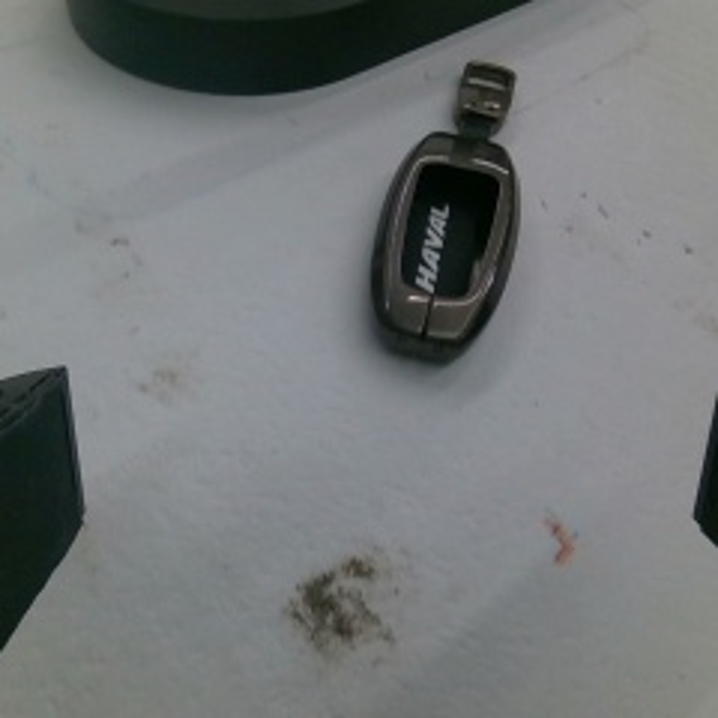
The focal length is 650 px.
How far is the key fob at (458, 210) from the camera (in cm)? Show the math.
Physical size ≈ 3.9 cm
Edges: (390, 194), (515, 225)
Size in pixels = √((515 - 390)² + (225 - 194)²) = 129 px
Depth = focal length × physical size / size in pixels = 650 × 3.9 / 129 = 19.7 cm
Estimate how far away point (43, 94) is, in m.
0.247
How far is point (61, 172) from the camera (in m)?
0.222
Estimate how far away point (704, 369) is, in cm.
19.1
